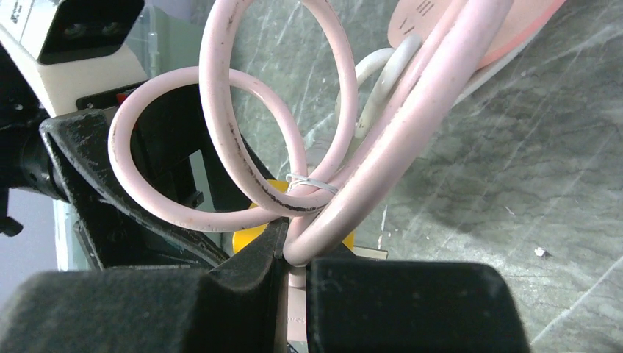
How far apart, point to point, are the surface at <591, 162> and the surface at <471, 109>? 7.4 cm
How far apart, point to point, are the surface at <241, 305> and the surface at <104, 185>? 12.2 cm
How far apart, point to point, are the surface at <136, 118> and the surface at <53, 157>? 4.2 cm
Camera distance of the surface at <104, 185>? 13.5 cm
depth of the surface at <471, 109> 21.9 cm
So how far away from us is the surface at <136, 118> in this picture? 12.3 cm
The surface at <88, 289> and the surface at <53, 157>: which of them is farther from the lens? the surface at <53, 157>
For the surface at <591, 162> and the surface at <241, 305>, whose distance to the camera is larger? the surface at <591, 162>
